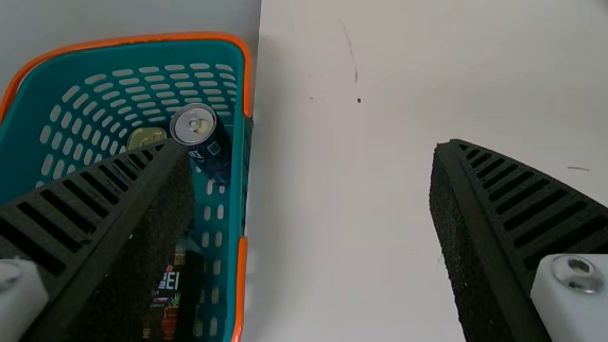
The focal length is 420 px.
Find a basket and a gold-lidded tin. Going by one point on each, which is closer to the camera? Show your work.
Basket: at (74, 103), depth ≈ 53.3 cm
Gold-lidded tin: at (140, 136), depth ≈ 59.1 cm
Compare the depths: 53.3 < 59.1
Closer: basket
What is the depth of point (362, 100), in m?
0.50
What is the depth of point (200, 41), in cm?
50.4
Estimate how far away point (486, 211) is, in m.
0.09
